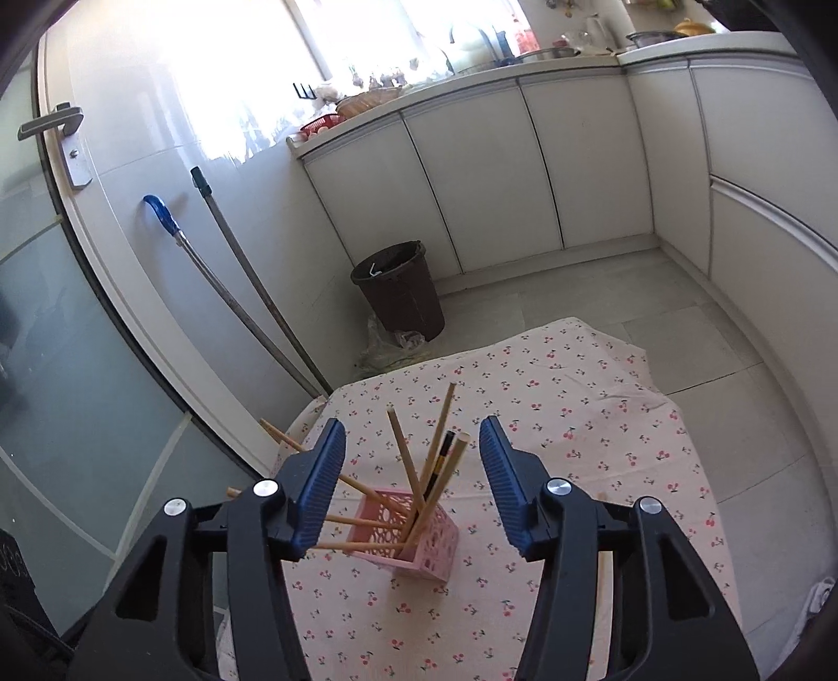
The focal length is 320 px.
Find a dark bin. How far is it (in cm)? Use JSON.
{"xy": [394, 277], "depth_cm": 94.6}
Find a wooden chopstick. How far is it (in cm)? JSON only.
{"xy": [414, 530], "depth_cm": 25.1}
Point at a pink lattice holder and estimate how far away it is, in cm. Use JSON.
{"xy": [429, 559], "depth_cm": 24.6}
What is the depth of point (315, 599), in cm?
29.7
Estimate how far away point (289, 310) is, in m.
0.858
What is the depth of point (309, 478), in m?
0.083
